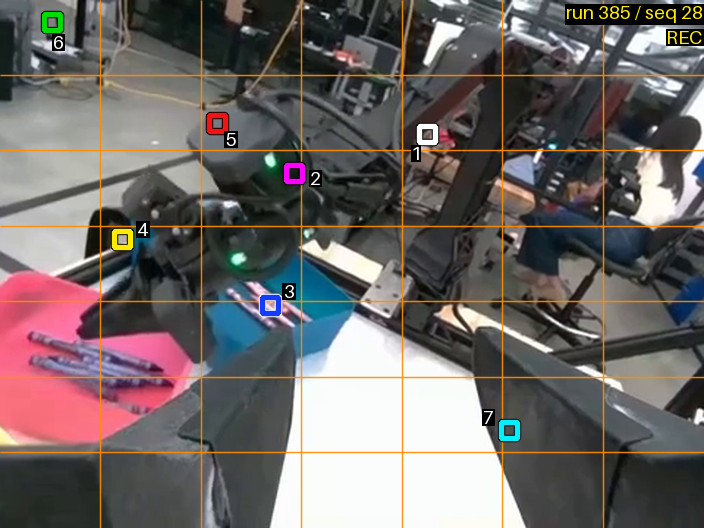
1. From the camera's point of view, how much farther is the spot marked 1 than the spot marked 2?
13.4 cm
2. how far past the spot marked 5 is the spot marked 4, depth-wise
31.9 cm
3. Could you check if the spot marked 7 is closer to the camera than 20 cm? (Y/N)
Y
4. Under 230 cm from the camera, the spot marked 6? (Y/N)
N
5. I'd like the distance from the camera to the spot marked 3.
63.9 cm
